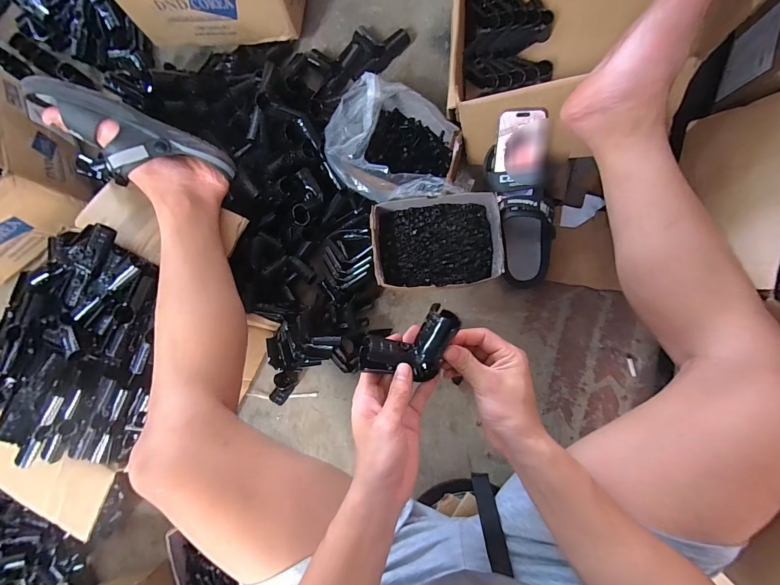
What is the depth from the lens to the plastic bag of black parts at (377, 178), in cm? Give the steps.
Edges: (324, 132), (458, 132)
Real span across the line of sight ≈ 23.4 cm
Span in pixels = 458 − 324 = 134 px
Focal length ≈ 340 px
Depth = focal length × real span ÷ span in pixels = 340 × 23.4 ÷ 134 = 59.4 cm
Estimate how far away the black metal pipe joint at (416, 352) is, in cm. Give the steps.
Edges: (358, 370), (461, 321)
Real span across the line of sight ≈ 11.8 cm
Span in pixels = √((461 − 358)² + (370 − 321)²) = 114 px
Depth = focal length × real span ÷ span in pixels = 340 × 11.8 ÷ 114 = 35.2 cm
